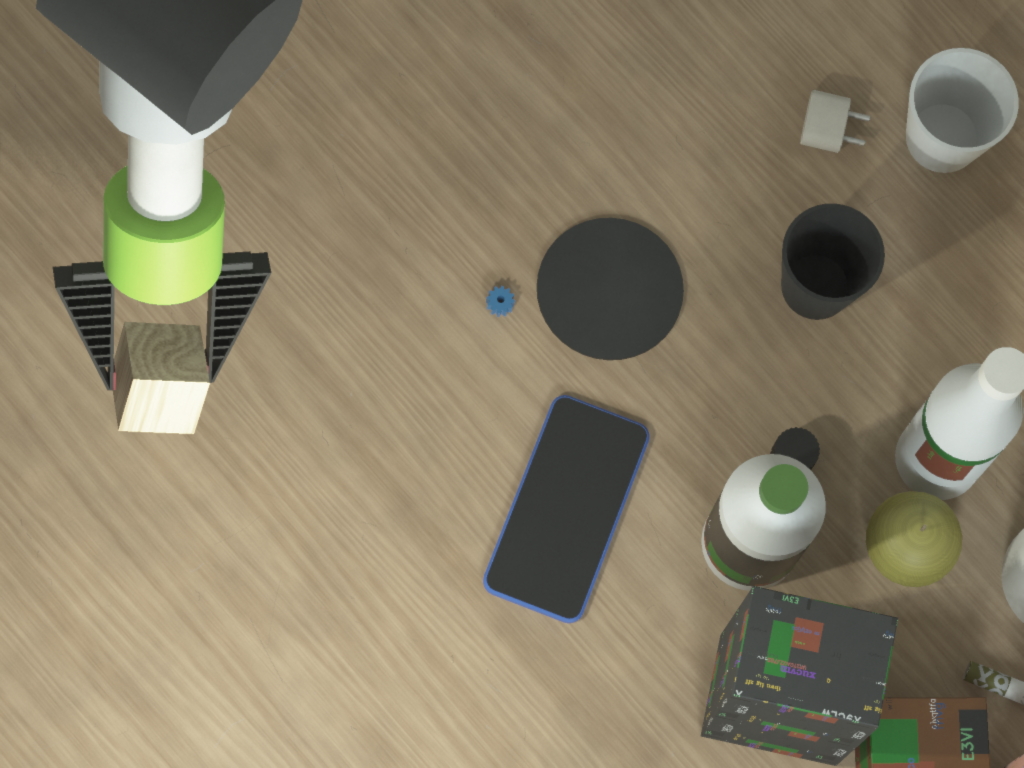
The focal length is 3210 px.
Tell me the distance from the viewpoint to the bottle located at (x=963, y=425).

The bottle located at (x=963, y=425) is at a depth of 206 cm.

Tell me the distance from the viewpoint to the cap located at (x=798, y=446).

The cap located at (x=798, y=446) is at a depth of 219 cm.

Tell me the distance from the viewpoint to the spot at pixel (x=1007, y=767).

The spot at pixel (x=1007, y=767) is at a depth of 211 cm.

Tell me the distance from the viewpoint to the plug located at (x=828, y=122).

The plug located at (x=828, y=122) is at a depth of 226 cm.

Tell me the distance from the viewpoint to the block located at (x=160, y=377).

The block located at (x=160, y=377) is at a depth of 193 cm.

Tell me the distance from the viewpoint to the spot at pixel (x=996, y=247).

The spot at pixel (x=996, y=247) is at a depth of 227 cm.

Give me the range from the camera to the spot at pixel (x=884, y=483).

The z-distance from the camera to the spot at pixel (x=884, y=483) is 222 cm.

